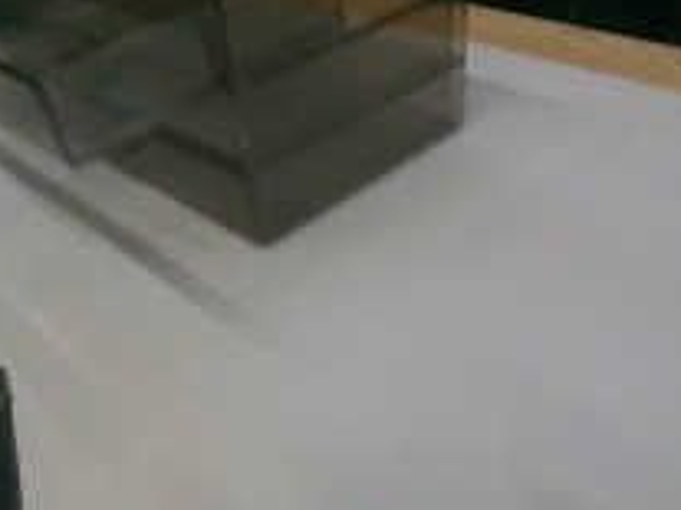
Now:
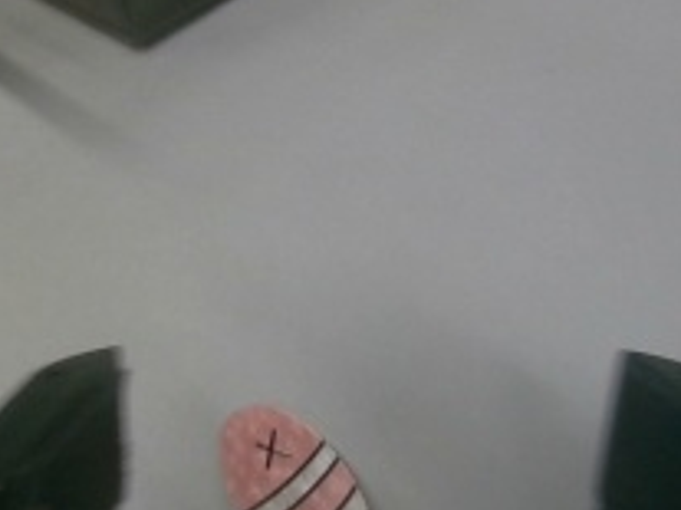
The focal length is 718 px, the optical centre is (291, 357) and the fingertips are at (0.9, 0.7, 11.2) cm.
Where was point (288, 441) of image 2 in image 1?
out of view
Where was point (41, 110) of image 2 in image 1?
[184, 291]
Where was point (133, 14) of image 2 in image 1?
[258, 218]
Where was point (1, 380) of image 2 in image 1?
[160, 507]
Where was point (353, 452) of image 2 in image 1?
out of view
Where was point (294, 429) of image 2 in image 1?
out of view
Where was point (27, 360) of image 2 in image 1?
[180, 492]
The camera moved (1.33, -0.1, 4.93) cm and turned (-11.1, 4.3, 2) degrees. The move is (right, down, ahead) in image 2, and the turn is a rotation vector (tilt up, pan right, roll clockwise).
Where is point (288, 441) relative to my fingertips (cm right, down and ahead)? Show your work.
In image 1: out of view, so can't triangulate
Depth ≈ 14.8 cm
Right of the camera = (x - centre x) × depth / focal length = (288 - 291) × 14.8 / 718 = -0.1 cm
Down from the camera = (y - centre y) × depth / focal length = (441 - 357) × 14.8 / 718 = 1.7 cm
Offset = (right, down, depth) - fingertips = (-0.1, 1.7, 14.8) - (0.9, 0.7, 11.2) = (-1.0, 1.0, 3.6) cm
Between the fingers? no
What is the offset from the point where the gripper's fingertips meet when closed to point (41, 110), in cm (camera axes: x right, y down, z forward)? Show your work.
In image 1: (184, 291)
Lens distortion: small
With the camera's turn undone = (184, 291) rotated by (11.1, -4.3, -2) degrees = (118, 149)
Parallax in x = 118 - 41 = 77 px
Pixels from centre = 118 - 291 = -173 px
Depth = (focal length × move right - pixels from centre × move ahead) / parallax = (718 × 1.33 - (-173) × 4.93) / 77 = (954.94 - (-852.89)) / 77 = 1807.83 / 77 = 23.5 cm
Right of the camera ≈ -8.3 cm
Down from the camera ≈ -8.2 cm
Offset = (right, down, depth) - fingertips = (-8.3, -8.2, 23.5) - (0.9, 0.7, 11.2) = (-9.2, -8.9, 12.3) cm
Between the fingers? no
